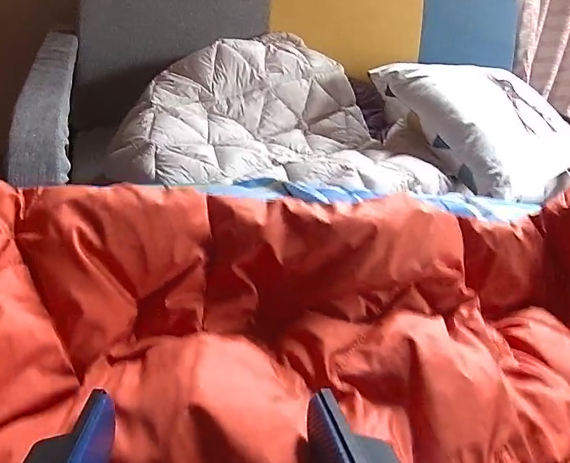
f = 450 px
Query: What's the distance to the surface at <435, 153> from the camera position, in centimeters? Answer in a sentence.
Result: Seen from the camera, the surface at <435, 153> lies at a depth of 74.4 centimeters.
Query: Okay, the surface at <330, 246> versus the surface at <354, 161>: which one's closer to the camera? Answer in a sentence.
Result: Between the surface at <330, 246> and the surface at <354, 161>, the one that comes first in depth is the surface at <330, 246>.
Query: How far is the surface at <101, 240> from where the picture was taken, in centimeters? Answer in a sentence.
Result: Looking through the camera, the surface at <101, 240> is about 15.6 centimeters away.
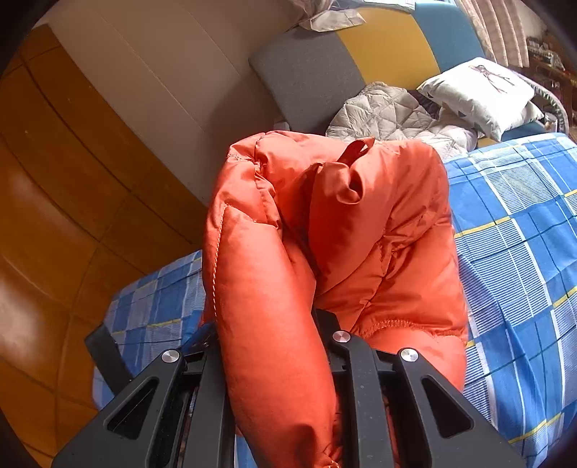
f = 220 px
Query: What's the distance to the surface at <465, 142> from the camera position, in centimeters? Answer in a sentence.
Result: Seen from the camera, the surface at <465, 142> lies at a depth of 43.2 centimeters.
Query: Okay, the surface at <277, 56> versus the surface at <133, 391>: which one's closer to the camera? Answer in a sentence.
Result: Between the surface at <277, 56> and the surface at <133, 391>, the one that comes first in depth is the surface at <133, 391>.
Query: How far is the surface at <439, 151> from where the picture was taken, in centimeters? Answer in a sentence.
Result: Looking through the camera, the surface at <439, 151> is about 45.4 centimeters away.
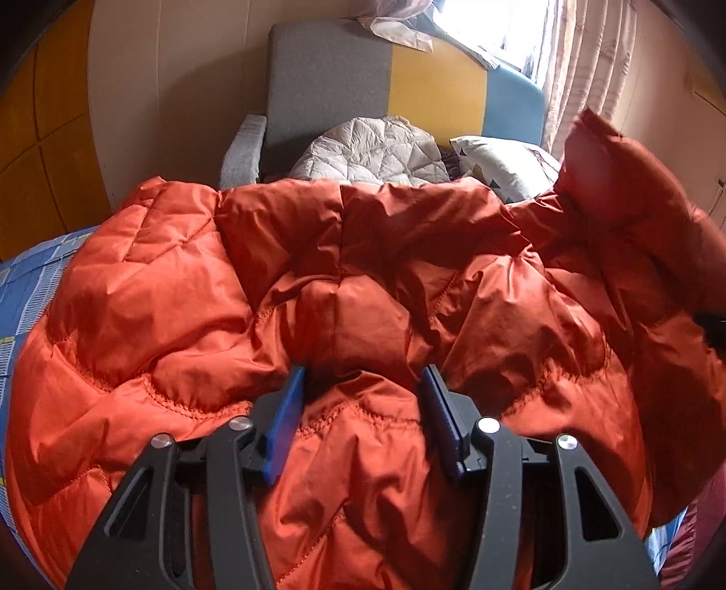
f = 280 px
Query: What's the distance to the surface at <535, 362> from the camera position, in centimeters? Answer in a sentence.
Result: Seen from the camera, the surface at <535, 362> lies at a depth of 10.3 centimeters.
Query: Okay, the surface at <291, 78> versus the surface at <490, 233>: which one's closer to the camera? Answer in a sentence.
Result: Between the surface at <291, 78> and the surface at <490, 233>, the one that comes first in depth is the surface at <490, 233>.
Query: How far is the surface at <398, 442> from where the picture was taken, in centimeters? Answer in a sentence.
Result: Looking through the camera, the surface at <398, 442> is about 8.7 centimeters away.
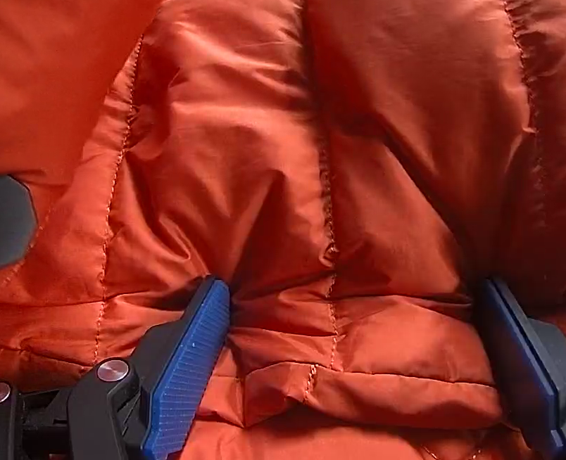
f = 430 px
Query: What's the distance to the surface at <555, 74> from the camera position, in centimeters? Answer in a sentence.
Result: Seen from the camera, the surface at <555, 74> lies at a depth of 8.6 centimeters.
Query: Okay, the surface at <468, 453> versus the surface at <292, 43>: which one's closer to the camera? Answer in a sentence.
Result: Between the surface at <468, 453> and the surface at <292, 43>, the one that comes first in depth is the surface at <468, 453>.
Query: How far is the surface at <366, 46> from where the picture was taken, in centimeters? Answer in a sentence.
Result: Looking through the camera, the surface at <366, 46> is about 10.3 centimeters away.
